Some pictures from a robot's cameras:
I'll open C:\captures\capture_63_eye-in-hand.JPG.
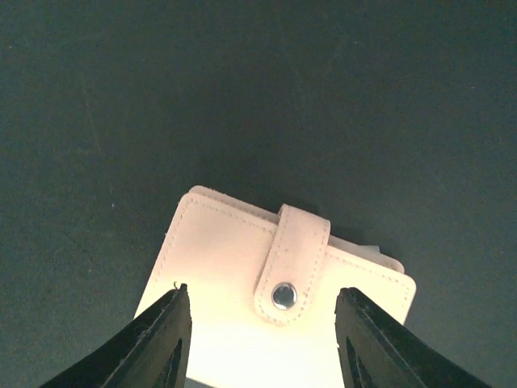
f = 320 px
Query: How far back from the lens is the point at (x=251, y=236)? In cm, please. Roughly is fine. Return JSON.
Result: {"answer_cm": 13}
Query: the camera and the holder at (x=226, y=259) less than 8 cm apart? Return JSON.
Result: {"answer": false}
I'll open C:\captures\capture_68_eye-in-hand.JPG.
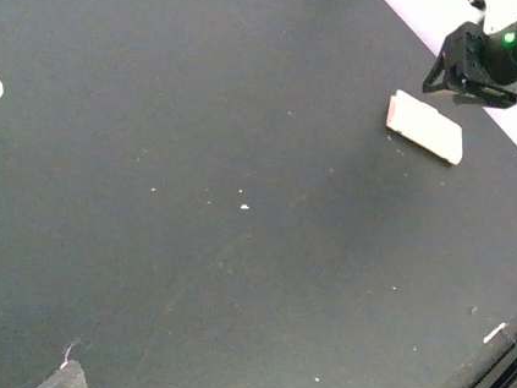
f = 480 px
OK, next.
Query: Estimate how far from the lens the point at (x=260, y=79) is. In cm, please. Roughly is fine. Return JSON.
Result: {"answer_cm": 56}
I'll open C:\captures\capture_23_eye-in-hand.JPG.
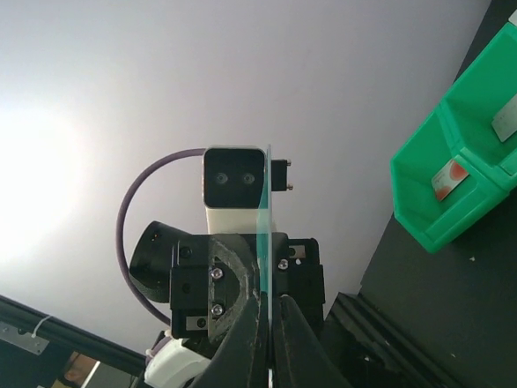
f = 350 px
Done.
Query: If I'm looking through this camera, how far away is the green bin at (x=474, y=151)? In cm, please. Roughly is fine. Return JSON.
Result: {"answer_cm": 38}
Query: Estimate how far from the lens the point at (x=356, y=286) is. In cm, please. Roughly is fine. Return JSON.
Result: {"answer_cm": 72}
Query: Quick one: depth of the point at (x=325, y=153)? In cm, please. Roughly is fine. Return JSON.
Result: {"answer_cm": 70}
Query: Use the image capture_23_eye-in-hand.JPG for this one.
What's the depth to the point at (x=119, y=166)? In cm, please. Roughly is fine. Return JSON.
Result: {"answer_cm": 69}
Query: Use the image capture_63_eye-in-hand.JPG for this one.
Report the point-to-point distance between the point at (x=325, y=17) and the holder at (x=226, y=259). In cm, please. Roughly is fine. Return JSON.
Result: {"answer_cm": 12}
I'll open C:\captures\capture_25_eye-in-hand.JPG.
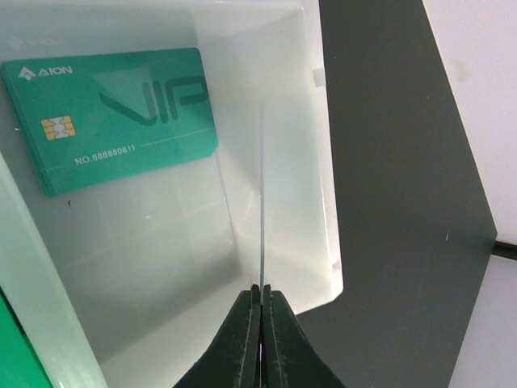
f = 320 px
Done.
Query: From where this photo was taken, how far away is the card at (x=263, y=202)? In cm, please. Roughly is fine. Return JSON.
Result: {"answer_cm": 18}
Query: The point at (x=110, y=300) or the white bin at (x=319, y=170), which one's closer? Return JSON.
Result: {"answer": "white bin at (x=319, y=170)"}
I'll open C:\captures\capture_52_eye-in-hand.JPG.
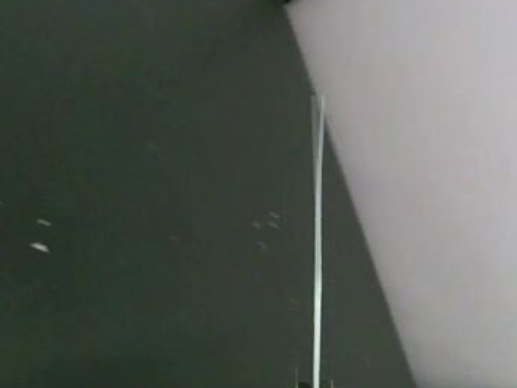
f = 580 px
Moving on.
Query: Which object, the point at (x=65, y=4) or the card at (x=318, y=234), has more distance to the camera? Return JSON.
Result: {"answer": "card at (x=318, y=234)"}
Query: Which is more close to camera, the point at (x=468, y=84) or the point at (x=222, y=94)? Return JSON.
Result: {"answer": "point at (x=222, y=94)"}
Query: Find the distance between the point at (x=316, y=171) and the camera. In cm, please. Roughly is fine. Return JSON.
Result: {"answer_cm": 74}
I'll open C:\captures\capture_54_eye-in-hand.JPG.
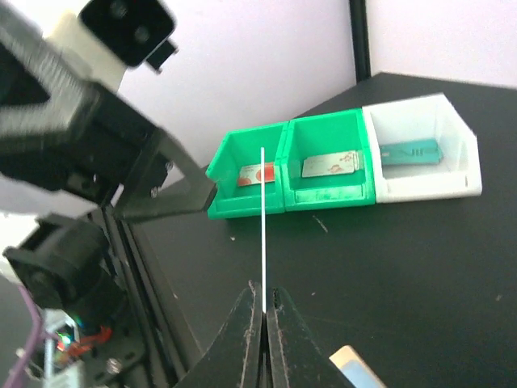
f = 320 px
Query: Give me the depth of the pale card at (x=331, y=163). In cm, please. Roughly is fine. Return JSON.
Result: {"answer_cm": 54}
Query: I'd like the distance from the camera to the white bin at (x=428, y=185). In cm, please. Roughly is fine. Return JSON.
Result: {"answer_cm": 39}
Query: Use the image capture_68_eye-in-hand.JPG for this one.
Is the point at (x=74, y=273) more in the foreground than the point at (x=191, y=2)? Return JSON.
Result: {"answer": true}
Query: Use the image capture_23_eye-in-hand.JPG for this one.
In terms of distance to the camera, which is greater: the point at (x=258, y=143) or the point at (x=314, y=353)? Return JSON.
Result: {"answer": "point at (x=258, y=143)"}
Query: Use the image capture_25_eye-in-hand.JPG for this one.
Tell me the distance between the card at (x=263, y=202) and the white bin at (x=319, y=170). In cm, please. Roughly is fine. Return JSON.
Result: {"answer_cm": 5}
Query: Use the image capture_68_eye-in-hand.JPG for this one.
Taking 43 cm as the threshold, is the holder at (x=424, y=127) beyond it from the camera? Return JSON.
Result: {"answer": true}
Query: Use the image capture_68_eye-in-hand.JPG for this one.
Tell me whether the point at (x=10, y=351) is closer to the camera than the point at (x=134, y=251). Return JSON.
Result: {"answer": true}
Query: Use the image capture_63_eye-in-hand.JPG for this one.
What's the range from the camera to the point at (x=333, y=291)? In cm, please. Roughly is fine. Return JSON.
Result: {"answer_cm": 13}
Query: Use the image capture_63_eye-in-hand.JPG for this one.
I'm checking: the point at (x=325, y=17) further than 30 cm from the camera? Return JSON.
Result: {"answer": false}
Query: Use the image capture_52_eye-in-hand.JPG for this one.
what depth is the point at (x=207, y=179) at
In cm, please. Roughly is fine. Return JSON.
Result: {"answer_cm": 53}
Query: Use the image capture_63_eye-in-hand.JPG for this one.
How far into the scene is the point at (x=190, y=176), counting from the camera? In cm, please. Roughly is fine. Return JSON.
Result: {"answer_cm": 15}
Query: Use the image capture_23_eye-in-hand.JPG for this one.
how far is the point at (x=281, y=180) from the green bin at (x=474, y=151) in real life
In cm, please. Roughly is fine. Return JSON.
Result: {"answer_cm": 27}
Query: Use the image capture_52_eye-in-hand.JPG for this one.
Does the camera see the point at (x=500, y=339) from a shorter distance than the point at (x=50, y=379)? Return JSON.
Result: {"answer": false}
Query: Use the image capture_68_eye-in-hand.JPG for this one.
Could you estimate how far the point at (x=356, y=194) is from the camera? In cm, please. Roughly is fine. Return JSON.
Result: {"answer_cm": 50}
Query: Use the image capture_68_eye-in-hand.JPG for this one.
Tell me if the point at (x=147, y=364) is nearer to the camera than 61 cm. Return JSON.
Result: {"answer": true}
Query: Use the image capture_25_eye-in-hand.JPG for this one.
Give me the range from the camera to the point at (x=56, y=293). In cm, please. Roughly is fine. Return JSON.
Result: {"answer_cm": 8}
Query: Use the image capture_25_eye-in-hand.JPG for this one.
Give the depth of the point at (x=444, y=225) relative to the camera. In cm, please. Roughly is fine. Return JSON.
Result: {"answer_cm": 48}
